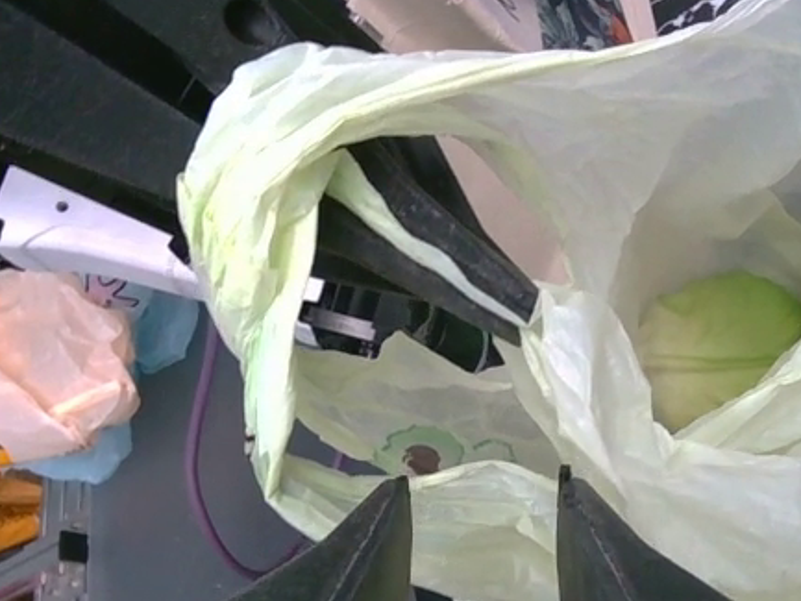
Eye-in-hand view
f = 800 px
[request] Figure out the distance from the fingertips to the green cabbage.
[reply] ~11.0in
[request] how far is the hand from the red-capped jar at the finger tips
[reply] no red-capped jar in view
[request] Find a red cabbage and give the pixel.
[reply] can't see any red cabbage
